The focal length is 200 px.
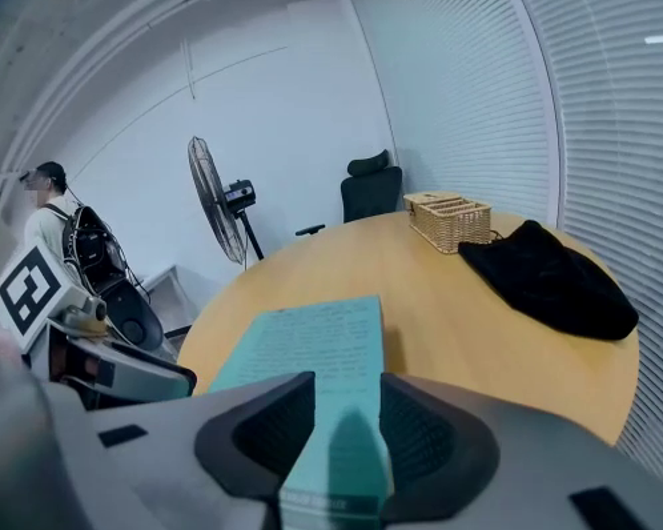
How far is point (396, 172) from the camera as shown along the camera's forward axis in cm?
121.3

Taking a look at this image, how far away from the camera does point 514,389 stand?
0.408 ft

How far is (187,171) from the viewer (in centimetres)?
140.4

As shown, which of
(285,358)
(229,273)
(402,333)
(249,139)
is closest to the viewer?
(285,358)

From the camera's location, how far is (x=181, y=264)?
65.99 inches

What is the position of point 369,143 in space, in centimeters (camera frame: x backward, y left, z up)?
(-136.7, -26.8, 91.6)

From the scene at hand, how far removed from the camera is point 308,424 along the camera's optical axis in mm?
89

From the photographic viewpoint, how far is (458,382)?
157 millimetres

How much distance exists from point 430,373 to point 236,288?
1.807 ft

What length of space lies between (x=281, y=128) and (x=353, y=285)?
1478 millimetres

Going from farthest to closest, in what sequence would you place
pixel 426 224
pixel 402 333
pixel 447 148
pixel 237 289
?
pixel 447 148 → pixel 237 289 → pixel 426 224 → pixel 402 333

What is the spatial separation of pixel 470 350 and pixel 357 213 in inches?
52.95

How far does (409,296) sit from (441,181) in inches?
32.45

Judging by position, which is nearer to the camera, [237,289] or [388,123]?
[237,289]

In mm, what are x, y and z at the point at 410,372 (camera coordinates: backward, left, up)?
(-189, -83, -115)

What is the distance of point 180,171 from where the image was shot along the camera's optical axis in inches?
55.04

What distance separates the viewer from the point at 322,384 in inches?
5.67

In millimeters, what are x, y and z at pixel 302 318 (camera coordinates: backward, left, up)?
(-221, 32, -60)

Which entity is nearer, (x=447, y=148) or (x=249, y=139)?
(x=447, y=148)

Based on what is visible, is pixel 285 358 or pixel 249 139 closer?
pixel 285 358

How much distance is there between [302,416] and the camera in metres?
0.086

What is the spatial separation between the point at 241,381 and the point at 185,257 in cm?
197.0

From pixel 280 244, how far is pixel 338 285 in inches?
53.68
